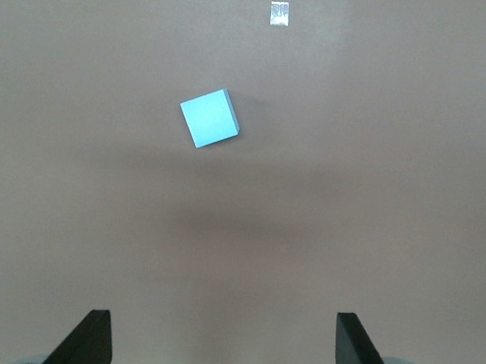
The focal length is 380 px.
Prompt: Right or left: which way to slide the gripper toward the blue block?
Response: left

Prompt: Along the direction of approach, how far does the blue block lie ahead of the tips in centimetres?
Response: 34.7 cm

